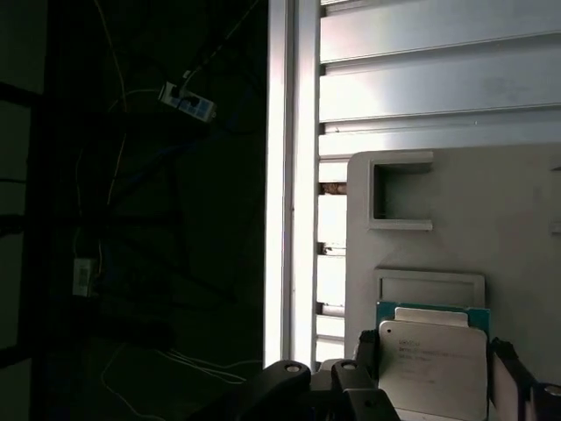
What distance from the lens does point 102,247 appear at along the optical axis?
4.647ft

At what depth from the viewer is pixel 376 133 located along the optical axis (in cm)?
19.9

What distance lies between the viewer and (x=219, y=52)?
118.5 centimetres

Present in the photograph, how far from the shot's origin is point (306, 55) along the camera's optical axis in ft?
0.706

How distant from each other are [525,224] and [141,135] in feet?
4.546

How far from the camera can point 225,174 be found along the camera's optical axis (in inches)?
45.69

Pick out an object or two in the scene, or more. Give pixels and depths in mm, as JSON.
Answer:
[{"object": "cpu", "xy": [434, 363], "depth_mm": 131}, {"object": "grey fixture plate", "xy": [517, 228], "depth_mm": 165}]

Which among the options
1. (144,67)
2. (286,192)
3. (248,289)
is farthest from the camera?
(144,67)

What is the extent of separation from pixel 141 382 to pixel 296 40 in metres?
1.405

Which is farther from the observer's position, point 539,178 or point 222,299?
point 222,299

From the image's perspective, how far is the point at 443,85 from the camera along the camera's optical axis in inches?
7.29

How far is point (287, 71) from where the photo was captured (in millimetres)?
221

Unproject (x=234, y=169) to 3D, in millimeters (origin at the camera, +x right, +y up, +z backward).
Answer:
(-146, 156, -1145)

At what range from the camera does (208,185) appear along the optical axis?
1.191 meters

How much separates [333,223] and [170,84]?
1253 mm

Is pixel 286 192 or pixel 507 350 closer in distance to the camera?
pixel 507 350

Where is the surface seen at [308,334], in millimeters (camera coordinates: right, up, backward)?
(17, -67, -199)

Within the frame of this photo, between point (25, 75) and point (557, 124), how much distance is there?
1582 millimetres
